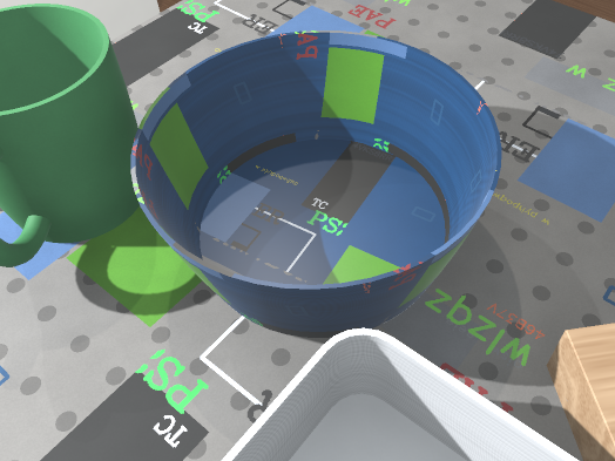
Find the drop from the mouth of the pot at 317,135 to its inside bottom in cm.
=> 5.7
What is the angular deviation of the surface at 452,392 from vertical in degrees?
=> 1
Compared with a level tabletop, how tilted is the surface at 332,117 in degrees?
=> 75
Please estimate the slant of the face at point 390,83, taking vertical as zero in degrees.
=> 14
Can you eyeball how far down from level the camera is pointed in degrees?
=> 52
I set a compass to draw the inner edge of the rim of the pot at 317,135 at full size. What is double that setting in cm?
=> 14.6
